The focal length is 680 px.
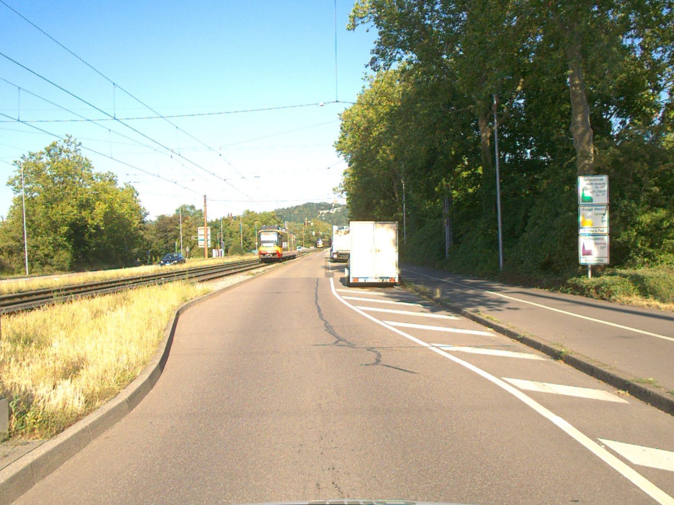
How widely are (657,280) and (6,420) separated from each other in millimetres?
15049

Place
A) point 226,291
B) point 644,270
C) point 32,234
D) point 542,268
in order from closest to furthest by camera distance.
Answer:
point 644,270 < point 542,268 < point 226,291 < point 32,234

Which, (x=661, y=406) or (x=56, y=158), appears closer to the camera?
(x=661, y=406)

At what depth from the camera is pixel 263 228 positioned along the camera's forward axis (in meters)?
73.0

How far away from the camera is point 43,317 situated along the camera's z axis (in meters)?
11.3

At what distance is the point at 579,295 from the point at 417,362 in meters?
10.4

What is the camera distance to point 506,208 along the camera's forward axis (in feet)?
106

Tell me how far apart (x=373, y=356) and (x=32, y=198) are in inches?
2869

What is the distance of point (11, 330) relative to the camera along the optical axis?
9.83 metres

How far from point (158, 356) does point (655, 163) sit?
1513 cm

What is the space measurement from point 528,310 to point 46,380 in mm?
10680

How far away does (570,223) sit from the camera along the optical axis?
20.2 meters

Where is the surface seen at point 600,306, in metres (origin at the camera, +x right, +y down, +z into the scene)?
(5.72, 1.13, 14.90)

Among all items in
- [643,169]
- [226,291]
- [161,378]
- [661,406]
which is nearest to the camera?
[661,406]

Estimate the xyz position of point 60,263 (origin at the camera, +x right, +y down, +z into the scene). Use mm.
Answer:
(-29098, 1122, 71022)

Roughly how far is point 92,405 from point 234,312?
10843 millimetres

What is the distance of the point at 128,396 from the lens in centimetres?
639

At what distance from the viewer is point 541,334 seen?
11.1 metres

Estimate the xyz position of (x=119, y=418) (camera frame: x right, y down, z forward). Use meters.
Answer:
(-1.92, 1.40, 5.98)

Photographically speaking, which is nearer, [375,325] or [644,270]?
[375,325]

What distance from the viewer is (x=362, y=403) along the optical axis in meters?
6.82

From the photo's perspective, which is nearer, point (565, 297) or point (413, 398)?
point (413, 398)

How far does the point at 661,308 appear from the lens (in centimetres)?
1397
